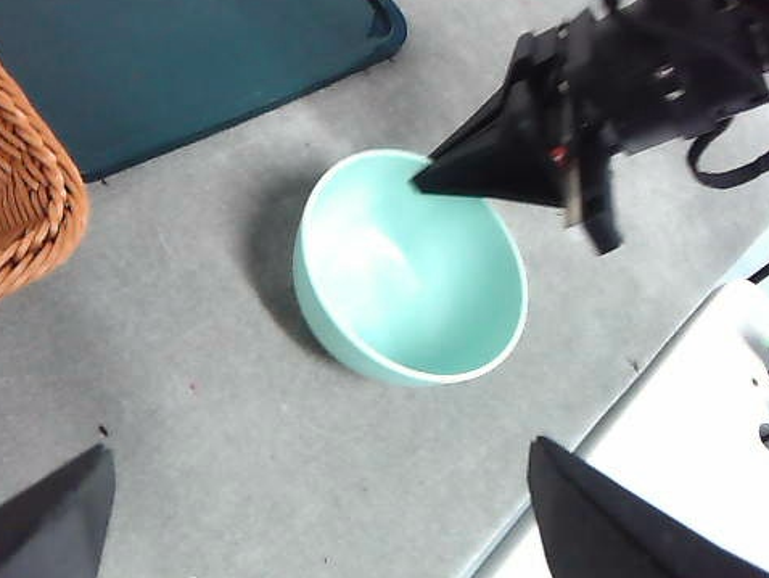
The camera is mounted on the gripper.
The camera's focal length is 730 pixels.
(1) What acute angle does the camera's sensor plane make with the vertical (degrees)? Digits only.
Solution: 52
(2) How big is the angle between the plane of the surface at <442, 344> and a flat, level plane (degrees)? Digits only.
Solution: 55
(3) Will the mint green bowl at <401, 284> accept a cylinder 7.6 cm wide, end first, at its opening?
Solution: Yes.
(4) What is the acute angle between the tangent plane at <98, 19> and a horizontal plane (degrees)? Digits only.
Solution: 1
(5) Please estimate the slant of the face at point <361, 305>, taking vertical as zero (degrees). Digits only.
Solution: 88
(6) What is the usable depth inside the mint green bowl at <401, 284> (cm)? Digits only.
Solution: 5.6
